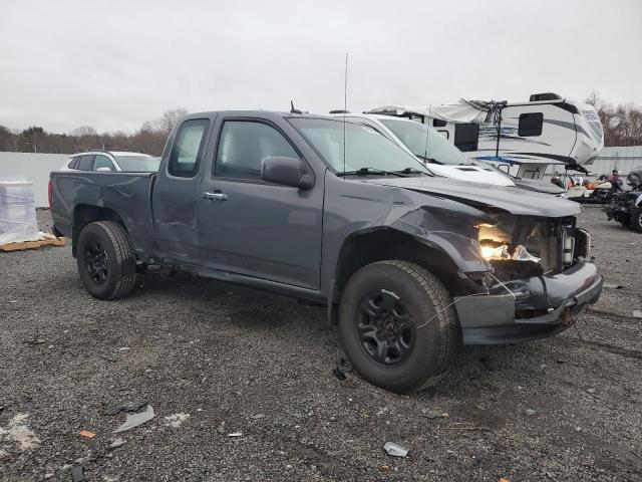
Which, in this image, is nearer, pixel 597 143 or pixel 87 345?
pixel 87 345

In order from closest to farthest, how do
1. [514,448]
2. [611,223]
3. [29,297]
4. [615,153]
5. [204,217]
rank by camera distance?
[514,448] < [204,217] < [29,297] < [611,223] < [615,153]

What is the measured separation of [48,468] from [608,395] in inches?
129

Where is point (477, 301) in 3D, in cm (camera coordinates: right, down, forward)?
(90, 35, 284)

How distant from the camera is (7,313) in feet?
15.9

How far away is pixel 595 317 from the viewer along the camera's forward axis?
16.0ft

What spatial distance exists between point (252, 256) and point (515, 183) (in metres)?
3.30

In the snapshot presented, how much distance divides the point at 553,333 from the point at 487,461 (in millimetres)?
972

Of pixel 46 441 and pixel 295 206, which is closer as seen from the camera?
pixel 46 441

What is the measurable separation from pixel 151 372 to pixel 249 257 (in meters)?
1.10

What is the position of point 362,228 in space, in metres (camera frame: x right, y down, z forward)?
(0.27, -0.08, 3.25)

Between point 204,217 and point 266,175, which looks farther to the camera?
point 204,217

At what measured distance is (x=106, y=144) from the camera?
133 feet

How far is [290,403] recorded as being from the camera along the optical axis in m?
3.08

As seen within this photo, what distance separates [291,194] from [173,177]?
56.7 inches

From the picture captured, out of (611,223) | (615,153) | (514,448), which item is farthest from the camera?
(615,153)

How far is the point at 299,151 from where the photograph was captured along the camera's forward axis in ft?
12.2

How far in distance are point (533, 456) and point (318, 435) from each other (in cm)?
111

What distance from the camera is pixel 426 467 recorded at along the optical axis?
2.45 metres

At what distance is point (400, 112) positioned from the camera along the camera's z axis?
1341cm

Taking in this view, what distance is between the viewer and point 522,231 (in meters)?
3.05

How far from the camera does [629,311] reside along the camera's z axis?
502cm

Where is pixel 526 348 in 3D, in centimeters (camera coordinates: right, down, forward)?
(166, 87, 403)
